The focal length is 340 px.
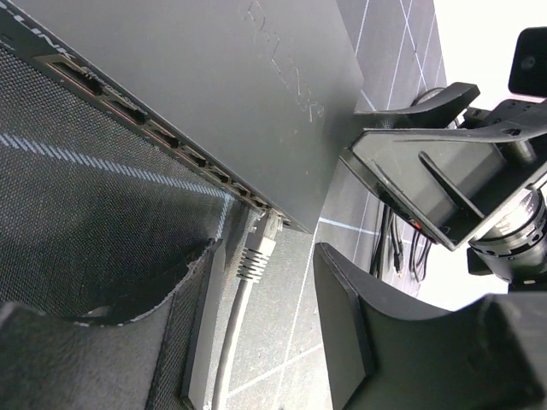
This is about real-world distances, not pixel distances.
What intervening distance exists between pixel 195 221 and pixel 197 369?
0.059m

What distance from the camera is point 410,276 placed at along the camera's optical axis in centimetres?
65.0

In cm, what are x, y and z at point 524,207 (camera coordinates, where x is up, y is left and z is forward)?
(0.0, -15.7, 20.8)

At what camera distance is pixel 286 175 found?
0.484 feet

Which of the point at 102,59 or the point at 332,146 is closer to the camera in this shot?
the point at 102,59

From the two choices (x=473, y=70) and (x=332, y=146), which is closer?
(x=332, y=146)

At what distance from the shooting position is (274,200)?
0.144 m

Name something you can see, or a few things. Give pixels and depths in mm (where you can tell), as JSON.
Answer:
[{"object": "grey cable", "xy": [229, 350]}, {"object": "plug", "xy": [267, 229], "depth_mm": 158}]

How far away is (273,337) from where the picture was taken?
0.218 metres

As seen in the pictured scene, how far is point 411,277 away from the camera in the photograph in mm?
663

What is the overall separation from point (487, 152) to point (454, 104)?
0.211 ft

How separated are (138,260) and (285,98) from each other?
0.084 metres

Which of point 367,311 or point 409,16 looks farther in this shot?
point 409,16

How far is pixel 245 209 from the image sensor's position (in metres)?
0.168

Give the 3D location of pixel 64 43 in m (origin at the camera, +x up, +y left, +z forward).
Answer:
(0.033, 0.042, 0.067)

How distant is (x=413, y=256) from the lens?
1.983 ft

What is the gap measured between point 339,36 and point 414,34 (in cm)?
26.1

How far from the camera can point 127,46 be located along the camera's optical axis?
0.255 ft
